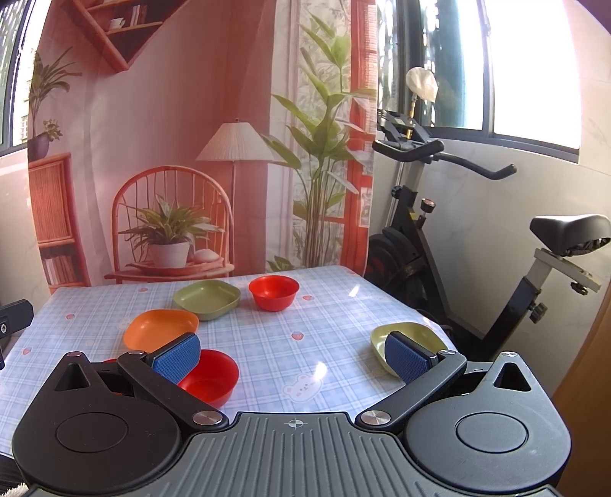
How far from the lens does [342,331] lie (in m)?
0.586

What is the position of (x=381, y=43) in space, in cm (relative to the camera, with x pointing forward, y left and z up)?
(117.5, -49.5, 124.4)

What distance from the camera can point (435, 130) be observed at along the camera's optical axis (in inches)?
48.35

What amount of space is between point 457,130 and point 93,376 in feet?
4.901

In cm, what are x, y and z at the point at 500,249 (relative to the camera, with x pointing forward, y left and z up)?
(86.4, -78.0, 6.4)

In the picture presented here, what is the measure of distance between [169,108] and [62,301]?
639 mm

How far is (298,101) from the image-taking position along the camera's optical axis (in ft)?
2.640

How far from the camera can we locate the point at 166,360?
9.8 cm

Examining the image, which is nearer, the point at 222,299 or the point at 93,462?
the point at 93,462

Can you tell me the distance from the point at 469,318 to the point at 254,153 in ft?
3.416

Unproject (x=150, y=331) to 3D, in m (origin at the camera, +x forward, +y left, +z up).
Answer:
(0.532, 0.296, -0.134)

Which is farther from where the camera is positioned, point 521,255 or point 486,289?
point 486,289

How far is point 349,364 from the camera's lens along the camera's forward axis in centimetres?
49.2

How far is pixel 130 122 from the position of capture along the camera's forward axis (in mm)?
681

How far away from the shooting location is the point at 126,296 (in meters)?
0.669

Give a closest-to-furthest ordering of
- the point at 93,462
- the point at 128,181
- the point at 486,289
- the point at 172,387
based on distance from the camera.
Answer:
the point at 93,462, the point at 172,387, the point at 128,181, the point at 486,289

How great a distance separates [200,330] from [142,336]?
0.412 feet

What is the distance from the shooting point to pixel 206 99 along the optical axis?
72.3cm

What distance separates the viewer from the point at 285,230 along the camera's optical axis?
982mm

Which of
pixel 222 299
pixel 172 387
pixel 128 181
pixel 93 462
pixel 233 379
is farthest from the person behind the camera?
pixel 128 181

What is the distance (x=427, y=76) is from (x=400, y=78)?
21.2 cm

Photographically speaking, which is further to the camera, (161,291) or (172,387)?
(161,291)

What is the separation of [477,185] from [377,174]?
0.511 meters
